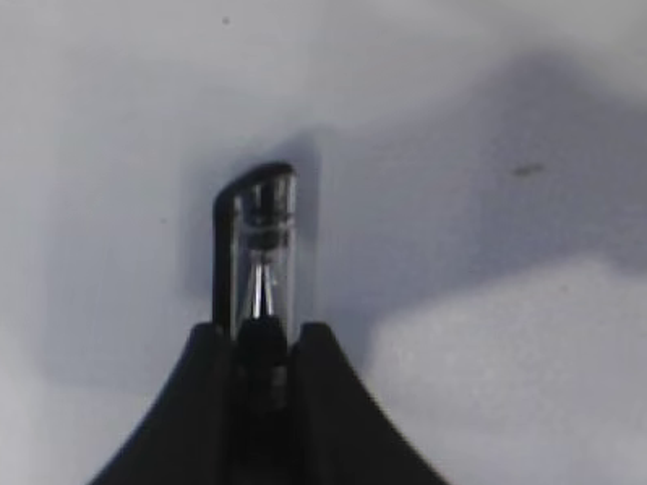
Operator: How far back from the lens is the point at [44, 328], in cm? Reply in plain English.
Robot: Somewhere near 12.6 centimeters.
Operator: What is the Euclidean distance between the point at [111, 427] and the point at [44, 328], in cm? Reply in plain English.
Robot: Looks like 2.0 centimeters.
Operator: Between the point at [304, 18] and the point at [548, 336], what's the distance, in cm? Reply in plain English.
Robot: 6.2 centimeters or so.
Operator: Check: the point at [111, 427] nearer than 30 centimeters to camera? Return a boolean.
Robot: true
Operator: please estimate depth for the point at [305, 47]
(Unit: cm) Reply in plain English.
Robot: Looks like 11.5 centimeters.
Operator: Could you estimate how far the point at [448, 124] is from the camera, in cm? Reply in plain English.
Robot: Maybe 11.9 centimeters.
